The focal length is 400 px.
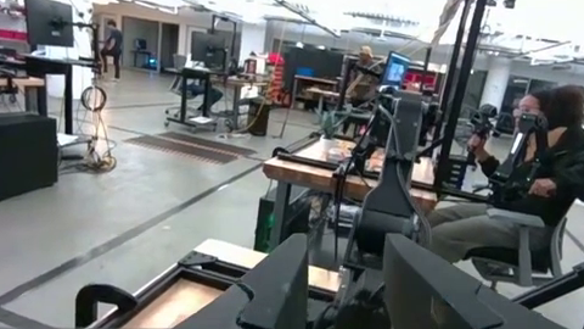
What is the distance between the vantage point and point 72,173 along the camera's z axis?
12.372 feet

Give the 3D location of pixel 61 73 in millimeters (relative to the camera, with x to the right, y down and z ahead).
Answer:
(-2237, -877, 4002)

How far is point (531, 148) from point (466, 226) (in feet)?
1.550

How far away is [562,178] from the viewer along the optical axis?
1676 millimetres

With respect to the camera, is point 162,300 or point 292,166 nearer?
point 162,300

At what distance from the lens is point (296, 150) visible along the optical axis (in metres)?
2.095

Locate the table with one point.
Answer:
(420, 195)

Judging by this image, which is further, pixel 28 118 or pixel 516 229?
pixel 28 118

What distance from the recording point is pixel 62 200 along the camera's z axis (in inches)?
125.66

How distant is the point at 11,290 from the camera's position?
6.723 feet

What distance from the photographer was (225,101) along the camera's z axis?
241.30 inches

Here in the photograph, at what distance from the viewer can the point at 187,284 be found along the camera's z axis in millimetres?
766

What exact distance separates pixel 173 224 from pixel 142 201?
52.7cm

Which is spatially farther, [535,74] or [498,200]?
[535,74]

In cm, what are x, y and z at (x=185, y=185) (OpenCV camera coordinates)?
(-102.2, 21.1, 387.4)

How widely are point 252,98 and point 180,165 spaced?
5.795ft

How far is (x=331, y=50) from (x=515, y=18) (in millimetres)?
2258

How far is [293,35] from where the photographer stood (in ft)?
17.921
